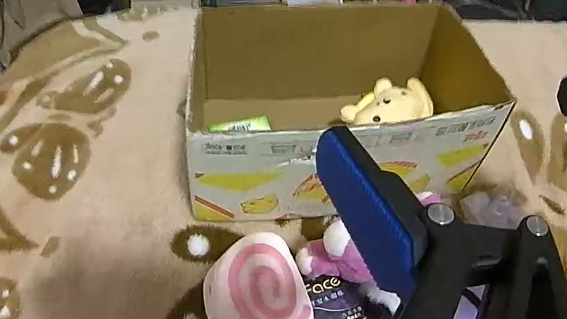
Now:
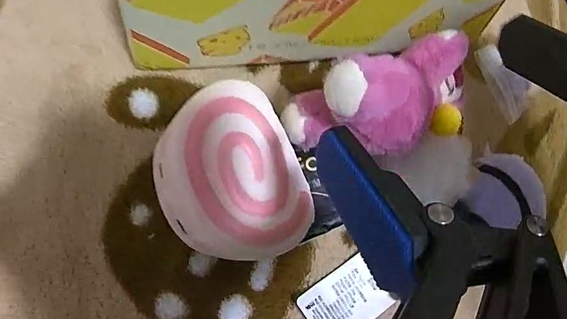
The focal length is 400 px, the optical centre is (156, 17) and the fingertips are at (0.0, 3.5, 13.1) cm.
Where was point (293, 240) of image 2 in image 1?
out of view
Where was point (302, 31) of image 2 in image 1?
[317, 197]
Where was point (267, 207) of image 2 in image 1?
[281, 314]
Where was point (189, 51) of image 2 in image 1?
[235, 210]
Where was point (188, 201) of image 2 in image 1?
[227, 309]
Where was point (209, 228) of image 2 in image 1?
out of view
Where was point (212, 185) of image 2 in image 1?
[244, 299]
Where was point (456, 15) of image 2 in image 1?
[439, 176]
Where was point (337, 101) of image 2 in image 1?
[331, 247]
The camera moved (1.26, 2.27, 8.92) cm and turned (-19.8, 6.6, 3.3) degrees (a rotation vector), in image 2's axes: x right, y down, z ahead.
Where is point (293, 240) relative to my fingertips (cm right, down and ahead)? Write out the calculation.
In image 1: out of view, so can't triangulate
Depth: about 13.6 cm
Right of the camera: about 5.5 cm
Down from the camera: about 9.0 cm
From the fingertips = (right, down, depth) - fingertips = (5.5, 9.0, 13.6) - (0.0, 3.5, 13.1) = (5.5, 5.5, 0.5) cm
If I closed now, would that point be between the fingertips? no
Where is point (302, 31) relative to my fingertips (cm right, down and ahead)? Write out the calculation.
In image 1: (317, 197)
Lens distortion: too large to triangulate
Depth: about 20.2 cm
Right of the camera: about 7.8 cm
Down from the camera: about 0.8 cm
From the fingertips = (right, down, depth) - fingertips = (7.8, 0.8, 20.2) - (0.0, 3.5, 13.1) = (7.8, -2.7, 7.1) cm
If I closed now, would that point be between the fingertips? no
